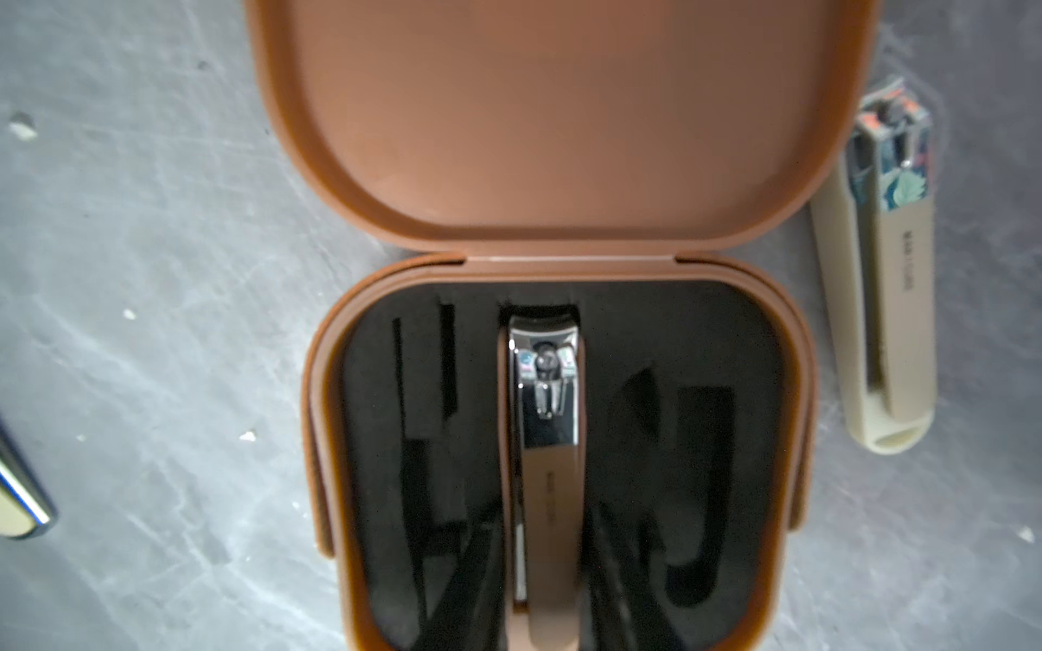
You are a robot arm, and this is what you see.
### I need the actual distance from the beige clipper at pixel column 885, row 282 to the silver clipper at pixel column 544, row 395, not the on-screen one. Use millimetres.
74 millimetres

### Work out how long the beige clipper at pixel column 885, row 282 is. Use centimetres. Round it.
7 centimetres

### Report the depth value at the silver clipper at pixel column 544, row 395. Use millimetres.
67 millimetres

